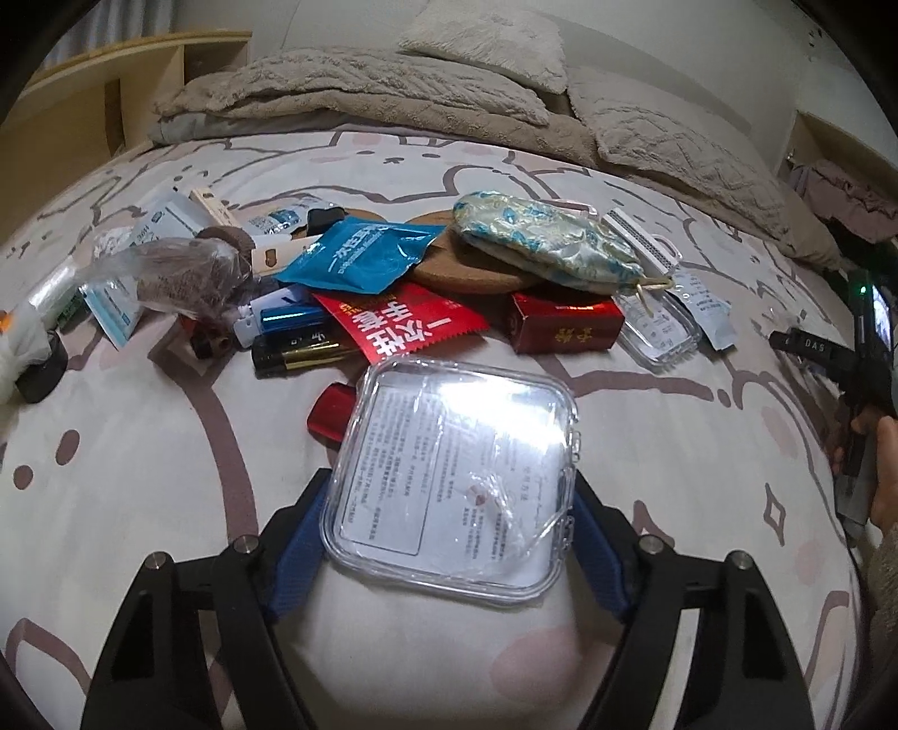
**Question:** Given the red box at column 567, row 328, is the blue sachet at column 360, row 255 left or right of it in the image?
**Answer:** Left.

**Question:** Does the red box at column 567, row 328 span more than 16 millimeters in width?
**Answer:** Yes.

